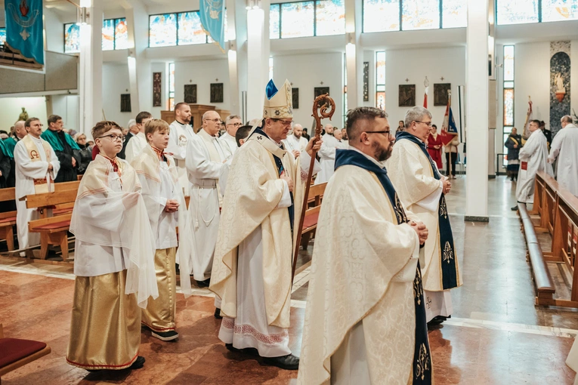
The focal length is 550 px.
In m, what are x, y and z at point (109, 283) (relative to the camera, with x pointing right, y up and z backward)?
(-1.11, -0.57, -3.44)

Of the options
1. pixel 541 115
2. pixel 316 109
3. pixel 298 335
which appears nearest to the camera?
pixel 316 109

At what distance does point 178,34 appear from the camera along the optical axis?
23.0 metres

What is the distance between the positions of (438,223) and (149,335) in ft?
8.02

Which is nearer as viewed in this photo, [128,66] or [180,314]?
[180,314]

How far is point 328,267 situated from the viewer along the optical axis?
8.20 ft

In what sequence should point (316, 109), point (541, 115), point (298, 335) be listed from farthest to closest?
1. point (541, 115)
2. point (298, 335)
3. point (316, 109)

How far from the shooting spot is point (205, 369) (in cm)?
363

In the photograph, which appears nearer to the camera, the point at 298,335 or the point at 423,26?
the point at 298,335

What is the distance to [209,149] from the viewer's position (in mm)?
5691

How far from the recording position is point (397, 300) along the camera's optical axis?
2432 mm

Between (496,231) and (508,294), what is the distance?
11.7 ft

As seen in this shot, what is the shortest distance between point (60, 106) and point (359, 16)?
39.1ft

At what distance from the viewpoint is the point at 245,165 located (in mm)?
3697

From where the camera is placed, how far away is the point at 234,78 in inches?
717

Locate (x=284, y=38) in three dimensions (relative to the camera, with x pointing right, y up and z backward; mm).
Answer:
(-178, 6053, -21797)

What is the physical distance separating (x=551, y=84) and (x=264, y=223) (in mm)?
19559

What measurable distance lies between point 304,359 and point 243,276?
128 centimetres

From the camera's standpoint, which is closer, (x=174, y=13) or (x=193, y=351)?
(x=193, y=351)

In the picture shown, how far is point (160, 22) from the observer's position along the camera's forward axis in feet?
75.8

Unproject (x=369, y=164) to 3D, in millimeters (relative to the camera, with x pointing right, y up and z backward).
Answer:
(363, 125, -2510)

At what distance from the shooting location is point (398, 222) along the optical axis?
2.54 m

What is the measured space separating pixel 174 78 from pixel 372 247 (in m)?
22.9
